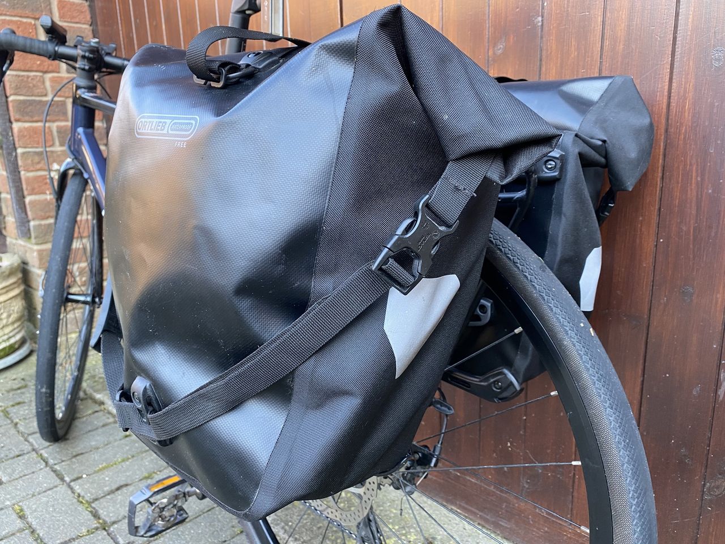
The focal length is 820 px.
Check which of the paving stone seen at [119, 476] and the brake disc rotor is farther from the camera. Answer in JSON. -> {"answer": "paving stone"}
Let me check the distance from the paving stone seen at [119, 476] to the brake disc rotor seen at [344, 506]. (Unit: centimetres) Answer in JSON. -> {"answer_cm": 60}
